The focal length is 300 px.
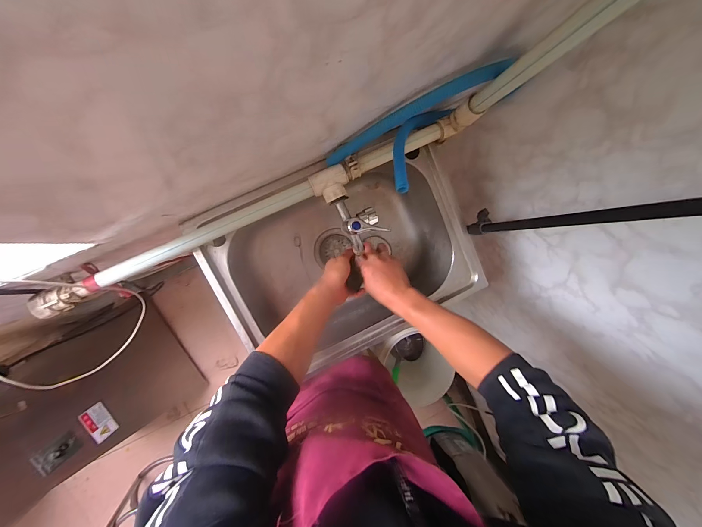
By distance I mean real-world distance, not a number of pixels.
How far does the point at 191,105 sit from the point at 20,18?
0.326 feet

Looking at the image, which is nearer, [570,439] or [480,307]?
[570,439]

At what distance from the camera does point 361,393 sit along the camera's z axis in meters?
0.605

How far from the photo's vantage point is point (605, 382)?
576 millimetres

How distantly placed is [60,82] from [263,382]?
35.3 cm

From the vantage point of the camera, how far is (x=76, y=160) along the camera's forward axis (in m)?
0.206

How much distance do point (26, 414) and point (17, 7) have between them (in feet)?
3.486

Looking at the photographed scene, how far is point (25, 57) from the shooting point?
0.401ft

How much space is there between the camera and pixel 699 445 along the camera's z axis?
44.1 cm

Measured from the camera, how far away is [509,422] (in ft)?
1.157

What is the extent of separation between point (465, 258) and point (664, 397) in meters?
0.362

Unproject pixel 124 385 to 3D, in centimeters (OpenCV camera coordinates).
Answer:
(-75.4, 40.6, 99.9)

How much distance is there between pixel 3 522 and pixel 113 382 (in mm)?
362

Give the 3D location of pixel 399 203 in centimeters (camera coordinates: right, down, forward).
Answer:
(11.3, -14.0, 70.8)

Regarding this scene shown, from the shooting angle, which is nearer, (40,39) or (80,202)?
(40,39)

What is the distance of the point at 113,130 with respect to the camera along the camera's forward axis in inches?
7.70

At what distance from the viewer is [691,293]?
1.220 ft

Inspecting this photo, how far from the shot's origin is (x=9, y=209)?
223mm

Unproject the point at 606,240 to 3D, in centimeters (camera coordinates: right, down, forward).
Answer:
(38.4, -3.5, 45.2)

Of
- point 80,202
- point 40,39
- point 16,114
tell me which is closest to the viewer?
point 40,39

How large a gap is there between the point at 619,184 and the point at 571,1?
0.230 m

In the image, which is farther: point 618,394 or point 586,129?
point 618,394

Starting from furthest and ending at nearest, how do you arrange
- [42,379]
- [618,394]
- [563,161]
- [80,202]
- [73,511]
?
[73,511], [42,379], [618,394], [563,161], [80,202]
